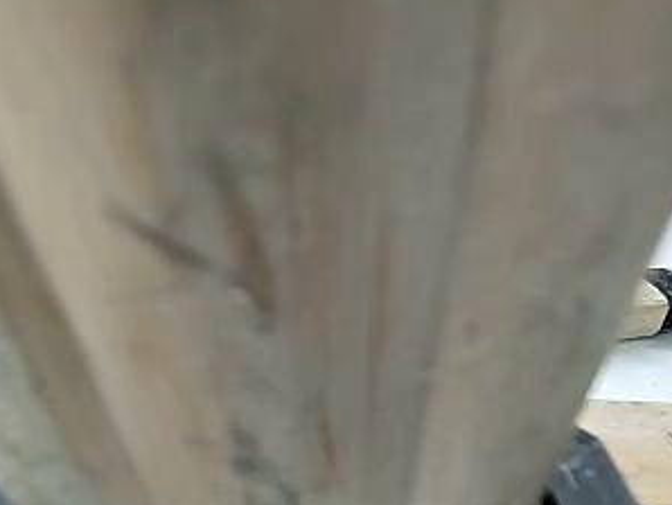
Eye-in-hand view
Question: Who's farther from the camera here, point (655,339) or point (100,52)?
Answer: point (655,339)

Question: For this image, determine the depth of point (19,240). [cm]
Answer: 4.2

Question: How far back from the lens is point (84,165)? [cm]
Answer: 3.9

Question: Check whether the distance from the camera to point (655,66) is below 5 cm.
Answer: yep

Question: how far away is point (355,43) from the camera in this shot
[cm]
Answer: 3.6

Question: In this photo, does point (346,50) lie less than 8 cm from the point the shot was taken from?
Answer: yep

